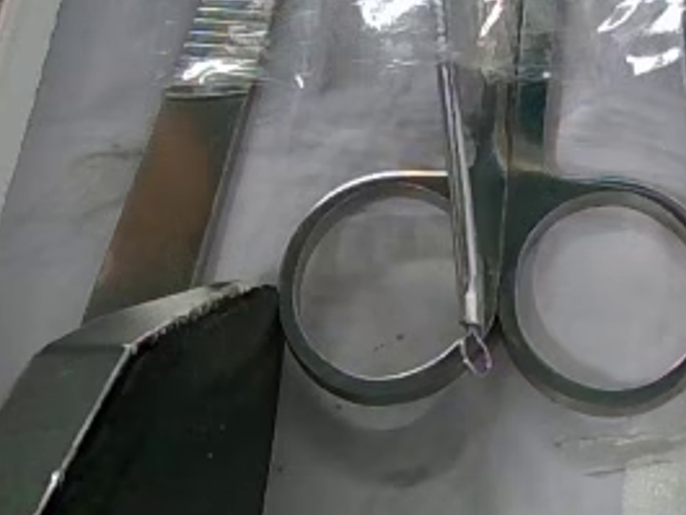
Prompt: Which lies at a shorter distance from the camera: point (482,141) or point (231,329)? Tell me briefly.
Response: Point (231,329), I think.

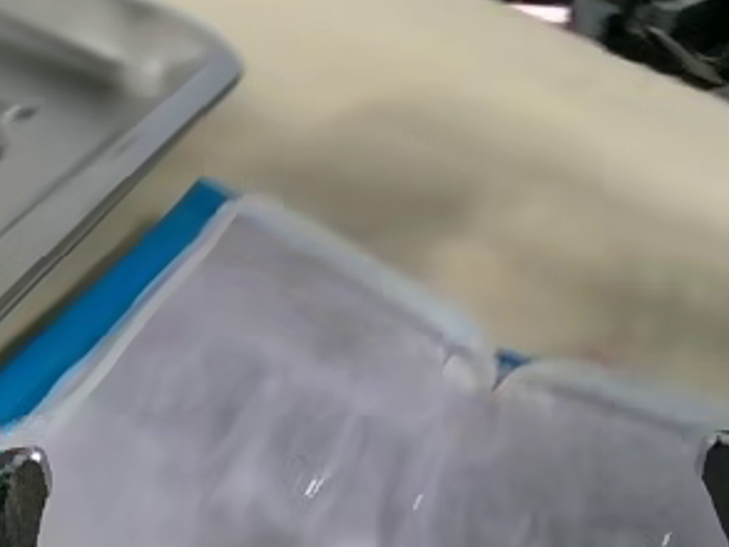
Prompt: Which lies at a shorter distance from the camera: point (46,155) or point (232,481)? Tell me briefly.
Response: Point (232,481), I think.

